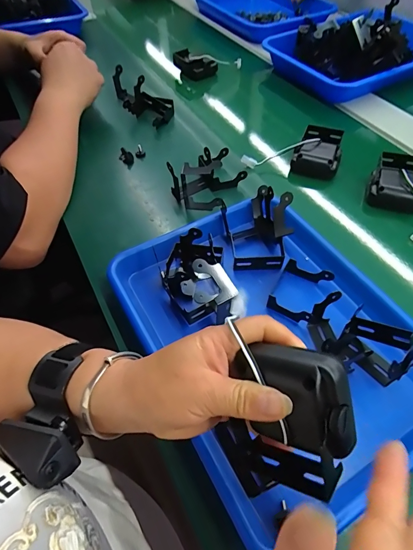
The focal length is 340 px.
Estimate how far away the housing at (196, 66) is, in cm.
73.1
